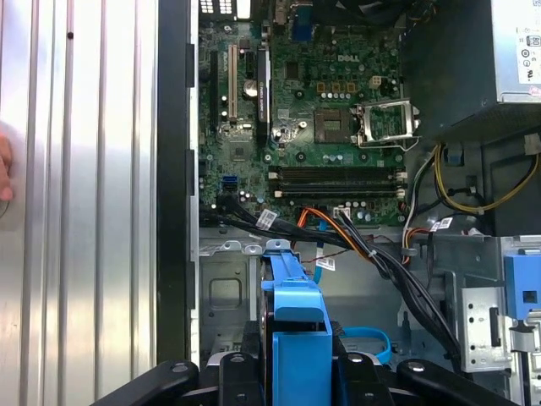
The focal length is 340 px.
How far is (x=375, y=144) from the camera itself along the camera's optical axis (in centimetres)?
39.7

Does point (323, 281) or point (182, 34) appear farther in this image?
point (323, 281)

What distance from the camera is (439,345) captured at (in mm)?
339

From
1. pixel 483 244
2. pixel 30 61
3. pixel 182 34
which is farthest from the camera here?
pixel 30 61

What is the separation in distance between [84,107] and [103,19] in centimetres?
11.4

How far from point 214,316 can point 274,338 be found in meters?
0.292

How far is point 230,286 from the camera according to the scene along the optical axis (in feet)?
1.279

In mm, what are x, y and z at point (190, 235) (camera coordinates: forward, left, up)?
(227, 53, -19)

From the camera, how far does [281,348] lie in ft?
0.363

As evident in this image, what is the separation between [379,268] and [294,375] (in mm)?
250

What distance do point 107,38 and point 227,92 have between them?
169 mm

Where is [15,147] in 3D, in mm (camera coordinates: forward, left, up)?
(385, 295, 70)

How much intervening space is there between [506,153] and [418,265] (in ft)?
0.545

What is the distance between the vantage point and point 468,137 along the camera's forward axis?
0.362m

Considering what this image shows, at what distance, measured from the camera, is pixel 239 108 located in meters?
0.389

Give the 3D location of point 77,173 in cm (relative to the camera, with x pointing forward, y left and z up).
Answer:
(38.9, 22.4, 4.0)

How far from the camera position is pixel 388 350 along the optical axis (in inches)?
8.72

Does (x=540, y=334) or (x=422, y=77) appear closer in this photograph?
(x=540, y=334)

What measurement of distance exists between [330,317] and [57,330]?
31.3 cm

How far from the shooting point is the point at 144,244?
38.9cm

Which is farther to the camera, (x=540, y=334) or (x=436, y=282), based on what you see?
(x=436, y=282)

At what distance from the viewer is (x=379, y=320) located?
402 millimetres

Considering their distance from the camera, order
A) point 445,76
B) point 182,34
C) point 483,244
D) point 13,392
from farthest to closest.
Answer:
point 13,392 → point 445,76 → point 483,244 → point 182,34
